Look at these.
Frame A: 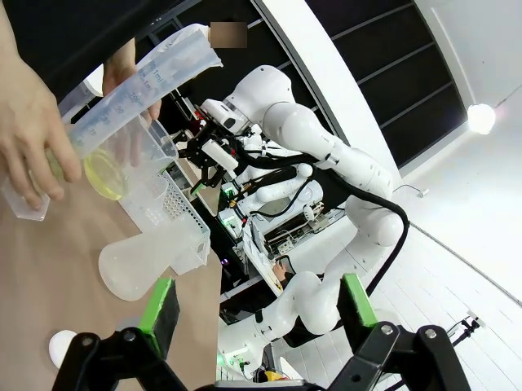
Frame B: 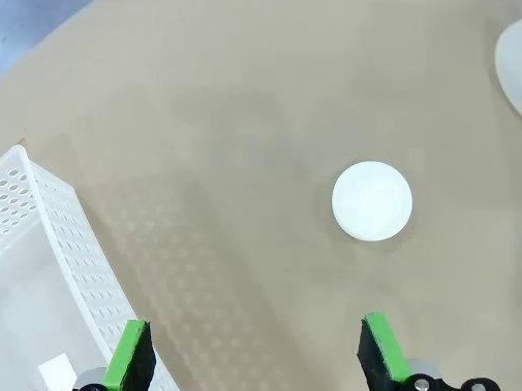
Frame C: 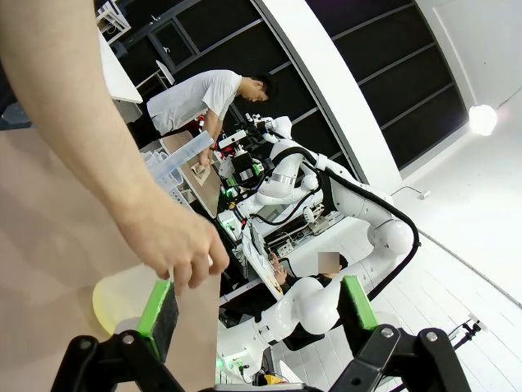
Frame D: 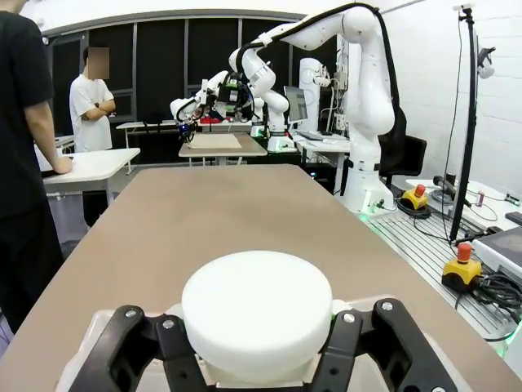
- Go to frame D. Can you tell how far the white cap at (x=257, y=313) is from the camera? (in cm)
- approx. 8.8 cm
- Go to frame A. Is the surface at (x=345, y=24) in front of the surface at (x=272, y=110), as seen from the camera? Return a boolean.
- false
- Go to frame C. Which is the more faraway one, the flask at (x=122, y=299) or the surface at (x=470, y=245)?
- the surface at (x=470, y=245)
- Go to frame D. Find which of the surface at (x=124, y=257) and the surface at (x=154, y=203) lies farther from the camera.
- the surface at (x=154, y=203)
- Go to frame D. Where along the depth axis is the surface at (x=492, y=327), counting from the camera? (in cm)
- approx. 44.1 cm
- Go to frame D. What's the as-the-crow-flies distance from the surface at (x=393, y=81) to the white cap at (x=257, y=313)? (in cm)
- approx. 94.7 cm
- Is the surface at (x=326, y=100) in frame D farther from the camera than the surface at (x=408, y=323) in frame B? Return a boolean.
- true
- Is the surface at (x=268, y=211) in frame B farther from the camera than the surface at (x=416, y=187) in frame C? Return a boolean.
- false
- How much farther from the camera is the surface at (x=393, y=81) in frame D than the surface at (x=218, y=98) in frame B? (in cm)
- 54.7 cm
